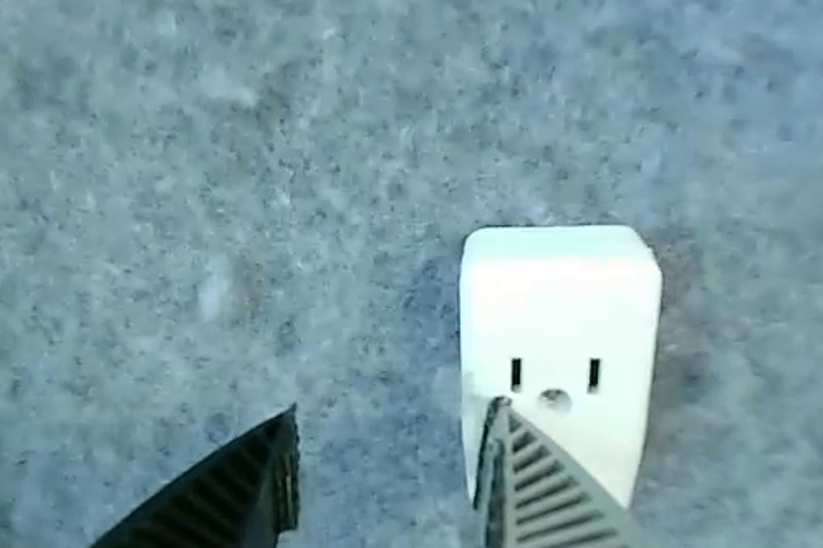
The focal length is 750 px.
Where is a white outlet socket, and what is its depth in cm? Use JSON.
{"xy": [558, 340], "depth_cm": 13.0}
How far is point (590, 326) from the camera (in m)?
0.128
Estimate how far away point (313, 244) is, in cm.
13.7
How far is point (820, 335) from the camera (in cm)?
13.4
